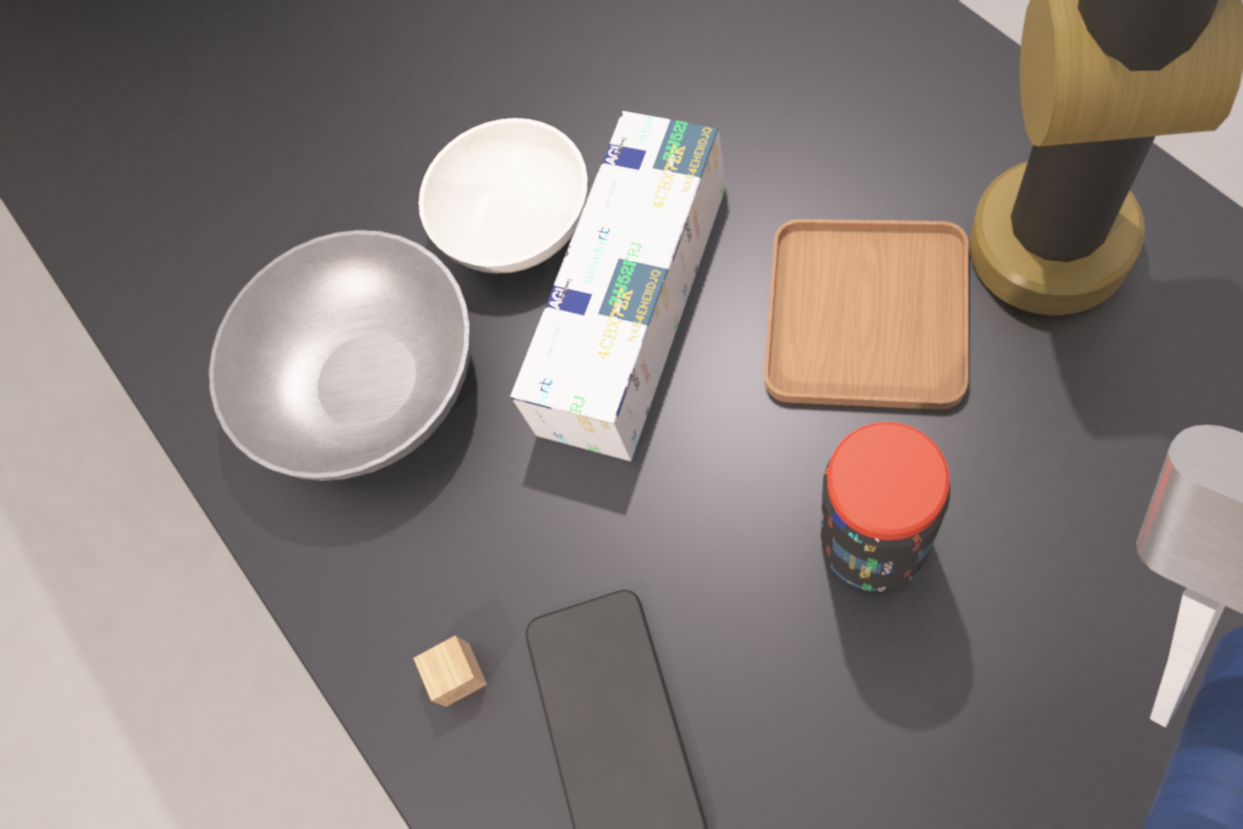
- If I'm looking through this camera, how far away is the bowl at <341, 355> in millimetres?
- 777 mm.
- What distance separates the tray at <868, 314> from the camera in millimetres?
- 724 mm.
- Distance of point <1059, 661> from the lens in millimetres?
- 626 mm.
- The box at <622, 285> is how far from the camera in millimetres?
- 684 mm.
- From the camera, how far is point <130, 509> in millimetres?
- 1637 mm.
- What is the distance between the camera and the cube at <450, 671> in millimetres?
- 652 mm.
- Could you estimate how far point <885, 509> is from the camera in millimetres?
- 547 mm.
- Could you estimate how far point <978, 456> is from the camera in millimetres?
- 679 mm.
